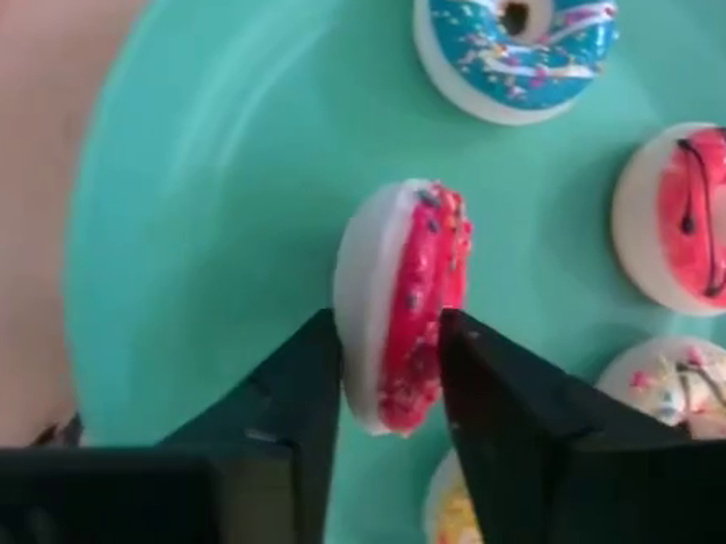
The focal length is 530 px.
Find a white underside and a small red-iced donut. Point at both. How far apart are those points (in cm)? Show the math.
White underside: pixel (355, 309), depth ~ 9.5 cm
Small red-iced donut: pixel (403, 299), depth ~ 9.3 cm
Difference across the image ~ 0.8 cm
Depth difference = 9.5 - 9.3 = 0.2 cm
Straight-line distance = sqrt(difference across the image**2 + depth difference**2) = sqrt(0.8**2 + 0.2**2) = 0.8 cm
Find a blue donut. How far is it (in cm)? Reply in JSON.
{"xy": [515, 23], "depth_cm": 11.9}
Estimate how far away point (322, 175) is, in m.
0.126
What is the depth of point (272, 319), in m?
0.125
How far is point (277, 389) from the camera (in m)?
0.071
